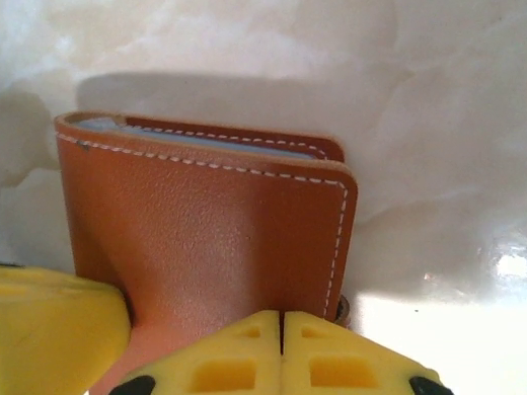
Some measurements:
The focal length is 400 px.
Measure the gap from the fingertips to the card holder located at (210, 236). roughly 2.8 centimetres
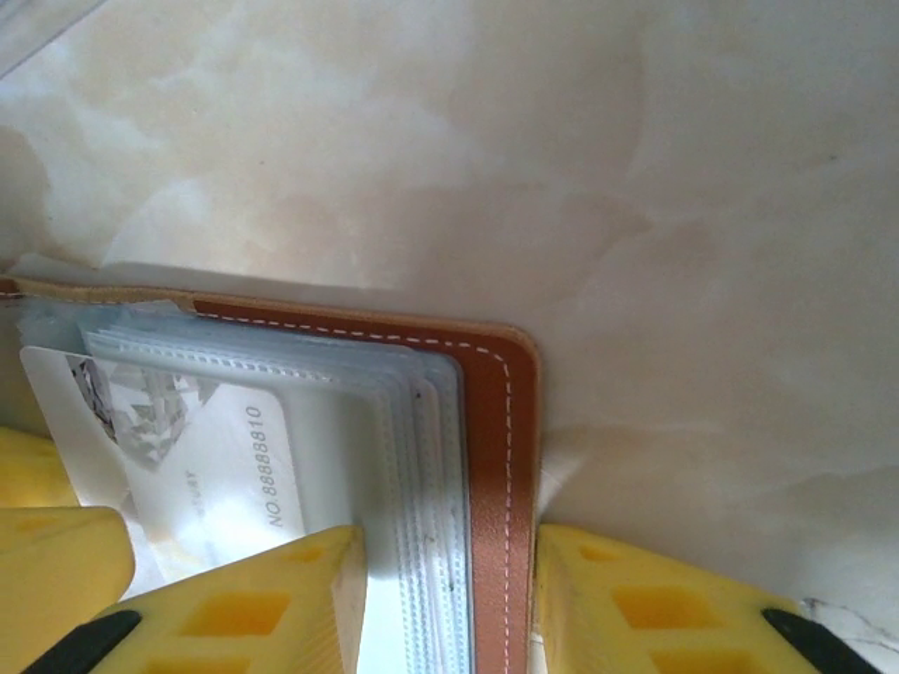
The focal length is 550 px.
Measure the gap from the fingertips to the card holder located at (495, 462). roughly 2.1 centimetres
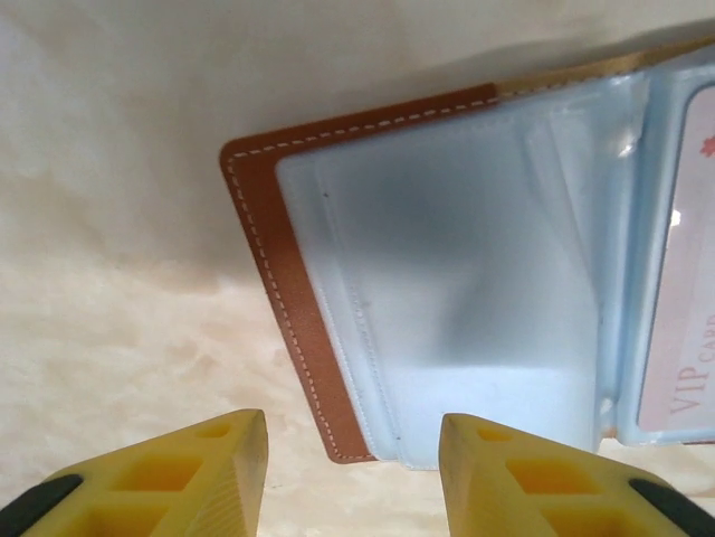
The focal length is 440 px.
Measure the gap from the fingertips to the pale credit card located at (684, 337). roughly 7.7 centimetres
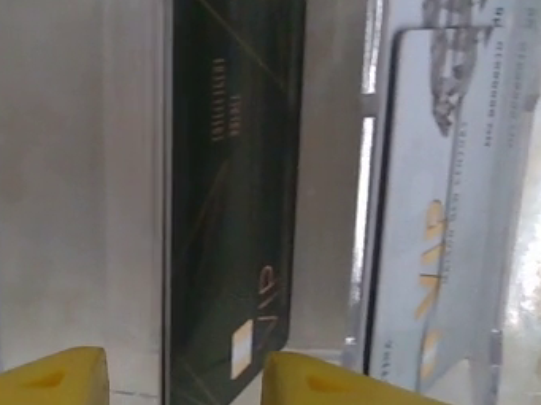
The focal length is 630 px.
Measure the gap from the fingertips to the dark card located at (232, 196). roughly 3.6 centimetres
